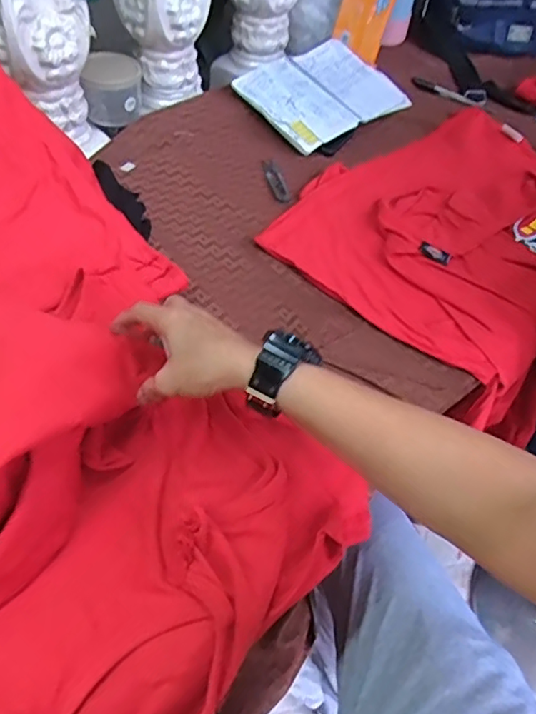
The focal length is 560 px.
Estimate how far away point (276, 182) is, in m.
0.809
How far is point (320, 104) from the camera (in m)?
0.913
